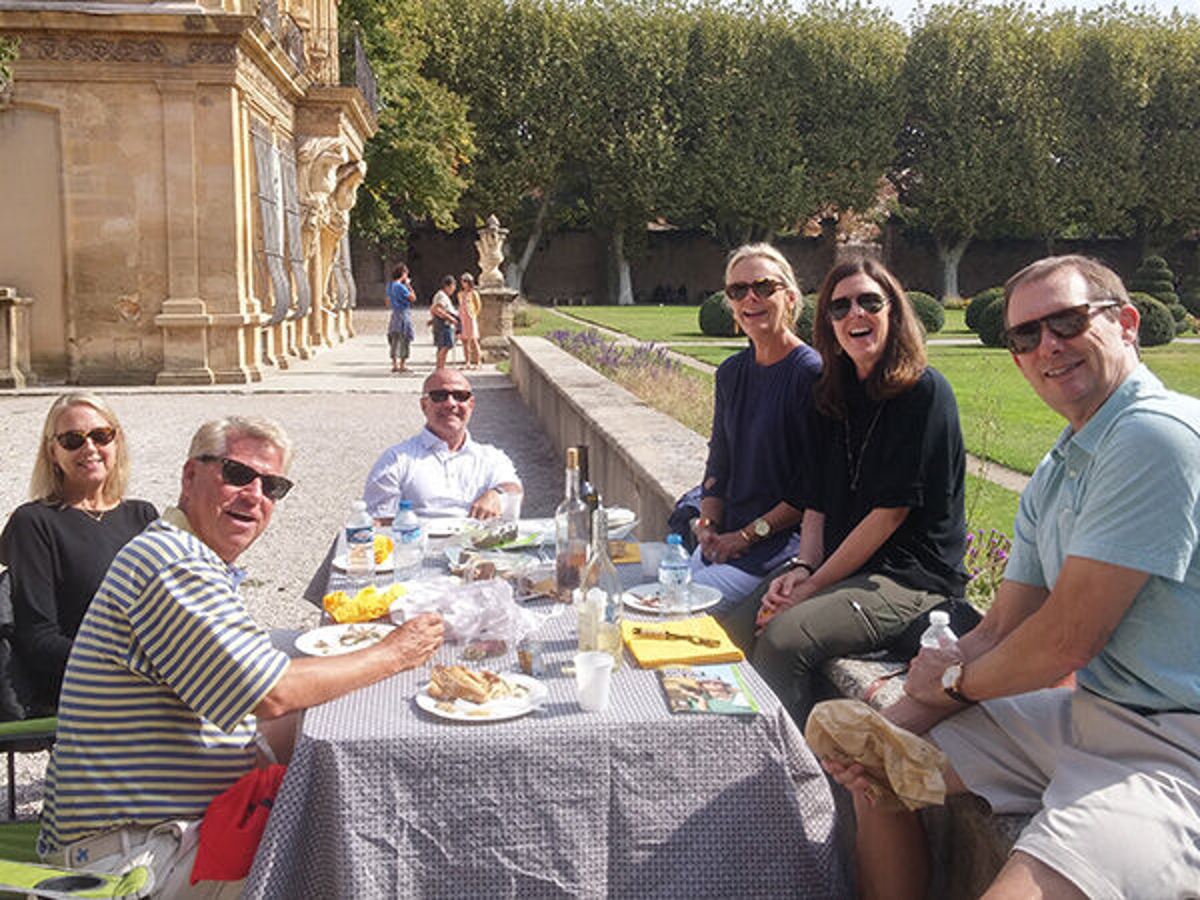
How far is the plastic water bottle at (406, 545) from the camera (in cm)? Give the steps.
Edges: (405, 499), (410, 579)
Actual span ~ 28.2 cm
Span in pixels = sqrt((410 - 405)**2 + (579 - 499)**2) = 80 px
Focal length ~ 1190 px
Depth = focal length * actual span / span in pixels = 1190 * 28.2 / 80 = 419.5 cm
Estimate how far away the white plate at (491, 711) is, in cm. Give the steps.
Edges: (416, 706), (547, 691)
Actual span ~ 29.8 cm
Span in pixels = sqrt((547 - 416)**2 + (706 - 691)**2) = 132 px
Depth = focal length * actual span / span in pixels = 1190 * 29.8 / 132 = 268.7 cm
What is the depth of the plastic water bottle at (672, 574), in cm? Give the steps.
Edges: (674, 534), (674, 612)
Actual span ~ 23.3 cm
Span in pixels = 612 - 534 = 78 px
Depth = focal length * actual span / span in pixels = 1190 * 23.3 / 78 = 355.5 cm
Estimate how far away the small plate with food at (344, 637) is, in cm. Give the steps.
Edges: (294, 641), (390, 632)
Actual span ~ 26.4 cm
Span in pixels = sqrt((390 - 294)**2 + (641 - 632)**2) = 96 px
Depth = focal length * actual span / span in pixels = 1190 * 26.4 / 96 = 327.2 cm
